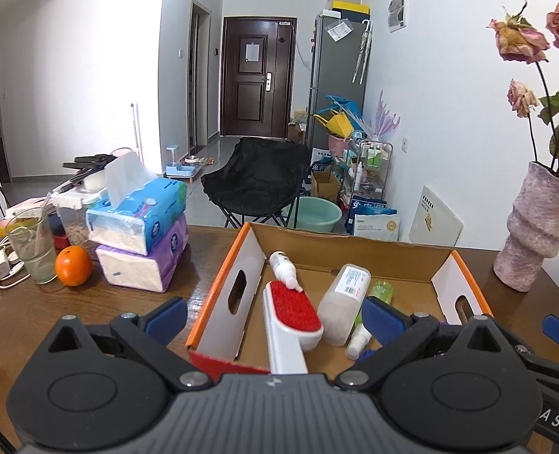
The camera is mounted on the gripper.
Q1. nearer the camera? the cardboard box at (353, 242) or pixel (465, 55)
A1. the cardboard box at (353, 242)

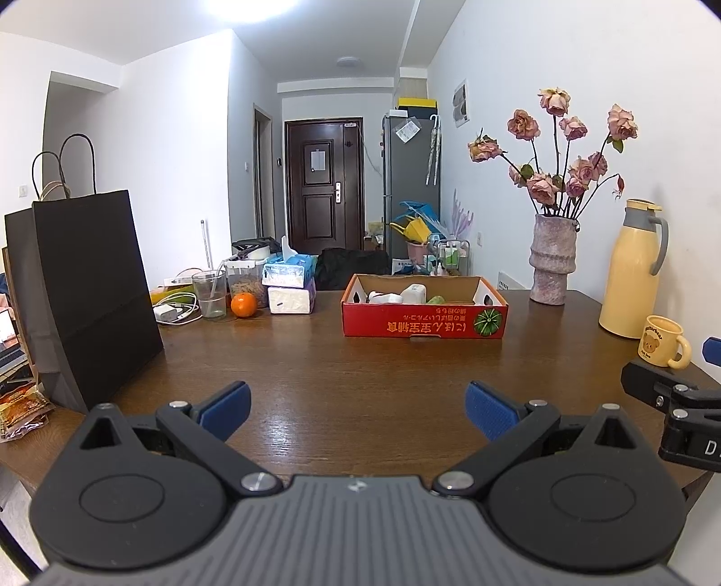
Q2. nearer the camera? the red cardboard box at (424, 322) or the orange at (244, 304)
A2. the red cardboard box

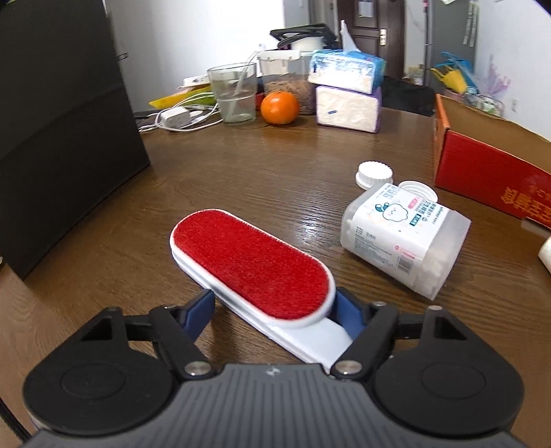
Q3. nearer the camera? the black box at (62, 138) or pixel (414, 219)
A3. pixel (414, 219)

